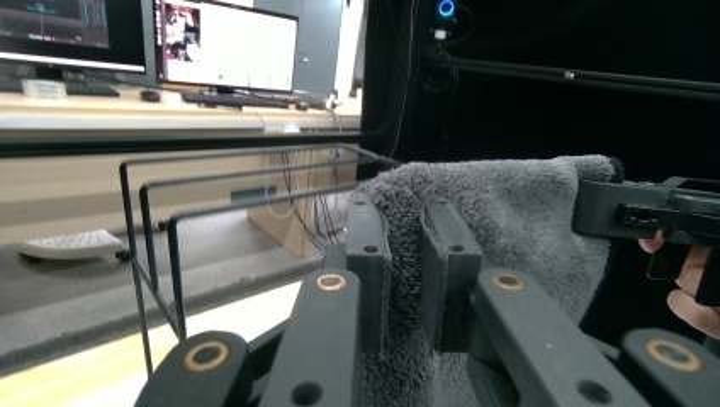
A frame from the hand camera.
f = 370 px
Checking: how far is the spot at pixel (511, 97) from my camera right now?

4.3ft.

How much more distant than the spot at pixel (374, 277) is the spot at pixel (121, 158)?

3.8ft.

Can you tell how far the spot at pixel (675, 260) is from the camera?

0.6ft.

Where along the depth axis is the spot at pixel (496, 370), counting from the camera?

0.2ft.

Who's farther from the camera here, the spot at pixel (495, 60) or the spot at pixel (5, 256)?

The spot at pixel (5, 256).

